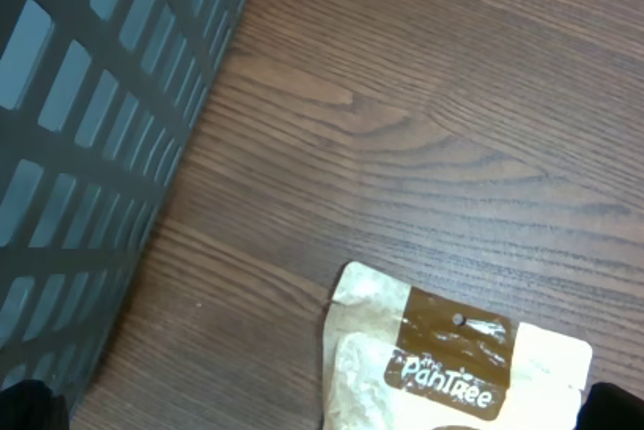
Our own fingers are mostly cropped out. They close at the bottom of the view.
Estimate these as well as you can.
The dark grey slatted basket at [10, 63] is located 4.2 inches from the end effector's fingertips.
The snack pouch at [454, 381] is located 9.0 inches from the end effector's fingertips.
